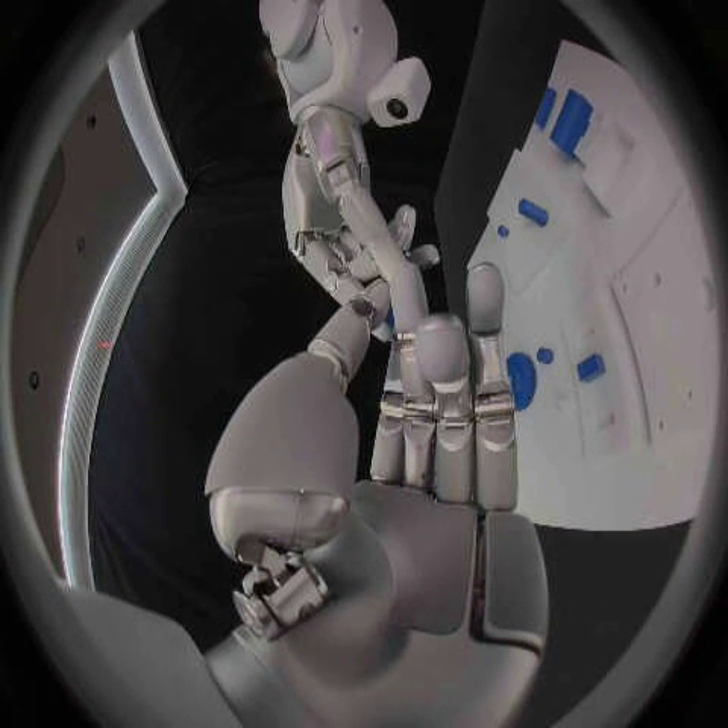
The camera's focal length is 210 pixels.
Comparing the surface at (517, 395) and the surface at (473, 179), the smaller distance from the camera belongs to the surface at (517, 395).
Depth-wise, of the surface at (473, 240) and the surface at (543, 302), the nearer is the surface at (543, 302).
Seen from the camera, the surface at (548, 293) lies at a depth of one hundred seventy millimetres.
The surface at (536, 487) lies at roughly one hundred sixty-six millimetres from the camera.
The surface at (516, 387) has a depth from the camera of two hundred two millimetres.
